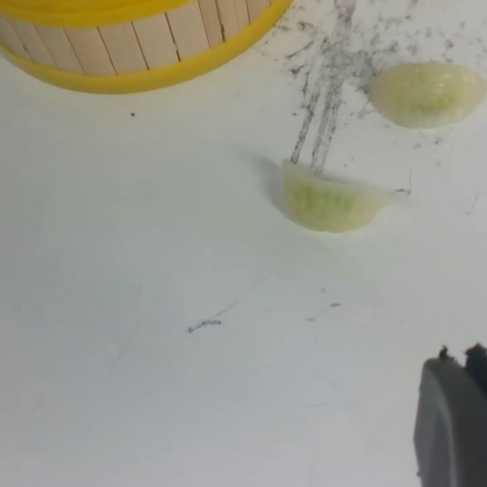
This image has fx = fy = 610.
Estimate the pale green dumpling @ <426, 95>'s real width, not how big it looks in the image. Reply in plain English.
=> The true width of the pale green dumpling @ <426, 95> is 3.3 centimetres.
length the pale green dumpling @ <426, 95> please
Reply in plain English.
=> At its longest, the pale green dumpling @ <426, 95> measures roughly 5.9 centimetres.
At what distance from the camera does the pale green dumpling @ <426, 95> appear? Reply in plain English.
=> In camera coordinates, the pale green dumpling @ <426, 95> has a depth of 31.5 centimetres.
